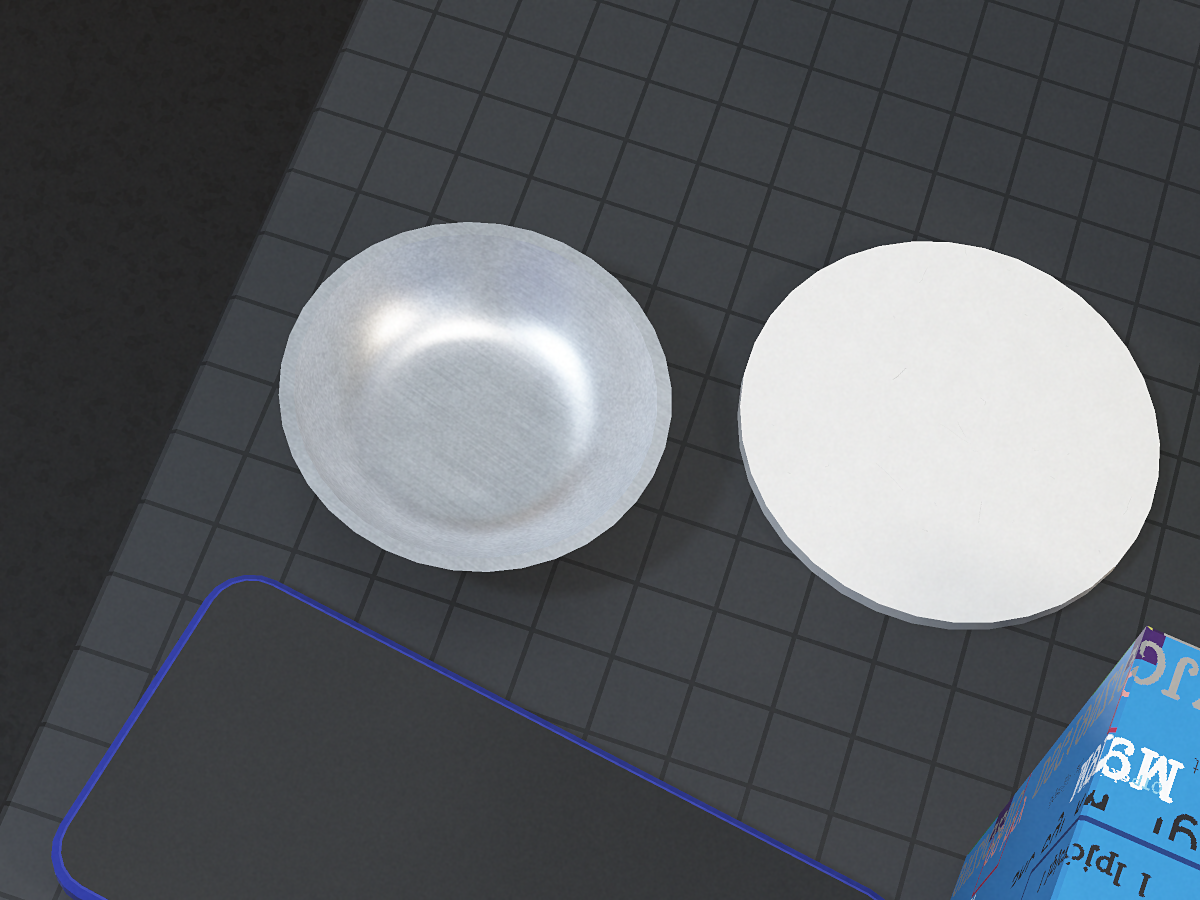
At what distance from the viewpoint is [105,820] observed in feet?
1.59

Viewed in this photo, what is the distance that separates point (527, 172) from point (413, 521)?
0.306 ft

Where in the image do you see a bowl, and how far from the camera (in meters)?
(475, 396), 0.537 meters

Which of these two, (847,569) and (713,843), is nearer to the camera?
(713,843)

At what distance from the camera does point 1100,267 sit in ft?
1.88

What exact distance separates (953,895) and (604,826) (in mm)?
71

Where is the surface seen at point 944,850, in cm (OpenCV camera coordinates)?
(6.9, 8.1, 50.7)

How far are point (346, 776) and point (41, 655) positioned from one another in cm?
67.6

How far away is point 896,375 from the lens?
1.802 ft

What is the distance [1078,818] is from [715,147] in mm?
235

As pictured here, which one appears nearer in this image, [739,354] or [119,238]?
[739,354]

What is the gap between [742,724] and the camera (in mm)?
515

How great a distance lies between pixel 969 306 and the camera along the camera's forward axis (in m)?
0.56

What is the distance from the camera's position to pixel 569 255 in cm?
53.5

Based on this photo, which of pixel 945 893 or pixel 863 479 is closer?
pixel 945 893

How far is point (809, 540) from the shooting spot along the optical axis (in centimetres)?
53.0

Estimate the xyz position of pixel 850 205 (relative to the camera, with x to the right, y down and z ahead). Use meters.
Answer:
(0.057, -0.055, 0.572)

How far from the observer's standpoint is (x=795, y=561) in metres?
0.53
